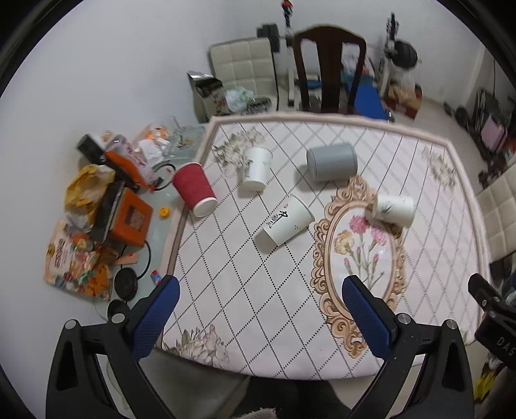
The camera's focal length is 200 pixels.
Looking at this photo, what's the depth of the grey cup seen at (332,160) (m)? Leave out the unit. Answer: 0.378
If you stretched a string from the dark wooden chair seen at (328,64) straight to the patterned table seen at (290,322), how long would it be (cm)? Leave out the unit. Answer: 116.4
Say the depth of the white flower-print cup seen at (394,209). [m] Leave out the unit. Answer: 0.329
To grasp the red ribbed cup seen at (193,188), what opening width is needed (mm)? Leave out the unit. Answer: 72
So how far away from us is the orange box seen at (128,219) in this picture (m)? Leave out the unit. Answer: 0.395
